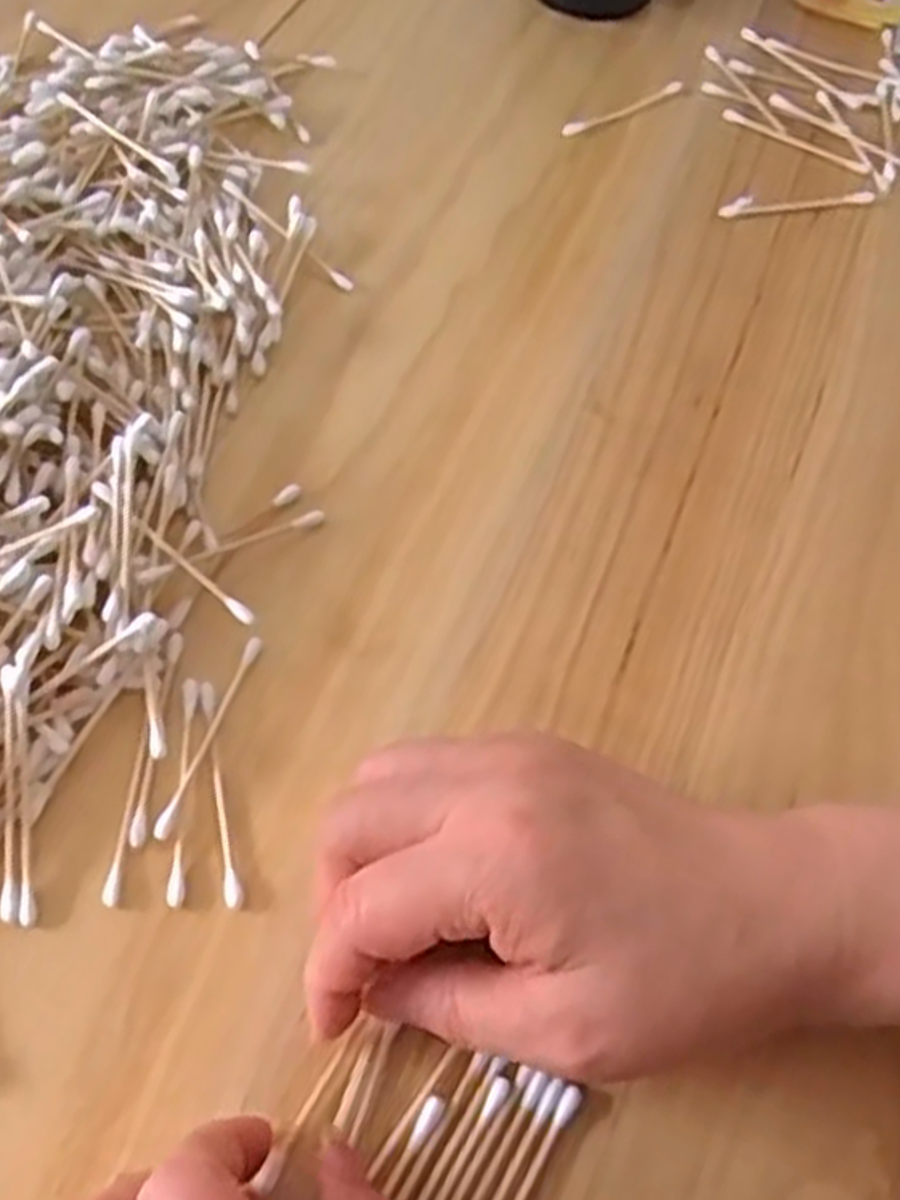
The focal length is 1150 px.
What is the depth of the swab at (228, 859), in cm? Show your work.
Edges: (208, 682), (235, 910)
Real size ≈ 6.9 cm
Size in the image = √((235 - 208)² + (910 - 682)²) = 230 px
Distance from the camera = focal length × real size / size in the image = 1150 × 6.9 / 230 = 34.5 cm
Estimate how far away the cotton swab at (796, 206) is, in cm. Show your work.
Edges: (718, 209), (876, 195)
Real size ≈ 7.0 cm
Size in the image = √((876 - 718)² + (209 - 195)²) = 159 px
Distance from the camera = focal length × real size / size in the image = 1150 × 7.0 / 159 = 50.6 cm
